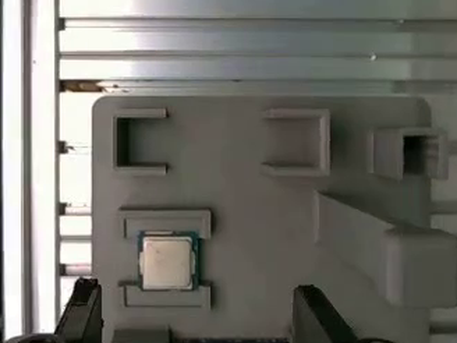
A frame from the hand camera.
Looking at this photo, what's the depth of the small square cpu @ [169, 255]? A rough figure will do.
approximately 34 centimeters

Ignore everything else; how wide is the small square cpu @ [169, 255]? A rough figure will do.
approximately 4 centimeters

